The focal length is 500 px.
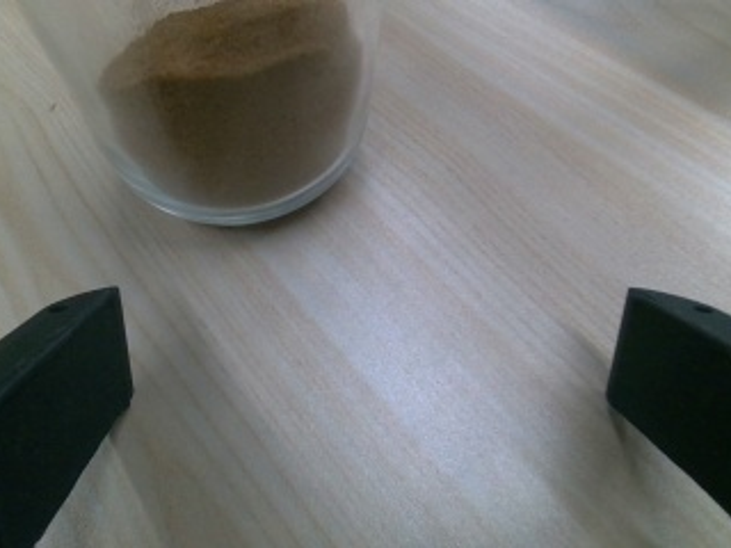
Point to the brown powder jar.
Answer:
(234, 103)

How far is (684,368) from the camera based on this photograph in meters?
0.08

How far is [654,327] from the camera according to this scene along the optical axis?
8.3cm

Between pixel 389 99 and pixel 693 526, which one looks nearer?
pixel 693 526

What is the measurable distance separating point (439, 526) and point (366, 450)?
0.02m

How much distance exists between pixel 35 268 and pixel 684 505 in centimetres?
15.9

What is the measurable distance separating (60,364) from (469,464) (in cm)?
8.3

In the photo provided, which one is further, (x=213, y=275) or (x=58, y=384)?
(x=213, y=275)

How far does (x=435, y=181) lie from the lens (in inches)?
5.85

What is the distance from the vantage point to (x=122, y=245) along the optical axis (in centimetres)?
12.8

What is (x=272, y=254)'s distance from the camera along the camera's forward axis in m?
0.13

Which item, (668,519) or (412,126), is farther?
(412,126)

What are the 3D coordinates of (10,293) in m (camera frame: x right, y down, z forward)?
(-0.090, 0.005, 0.118)

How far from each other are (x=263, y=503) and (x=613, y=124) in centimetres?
14.9

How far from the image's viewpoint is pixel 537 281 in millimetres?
135

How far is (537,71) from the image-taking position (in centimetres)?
17.5

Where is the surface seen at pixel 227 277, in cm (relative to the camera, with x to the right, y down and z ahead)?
(-3.6, 0.1, 12.5)

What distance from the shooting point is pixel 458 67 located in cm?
17.4
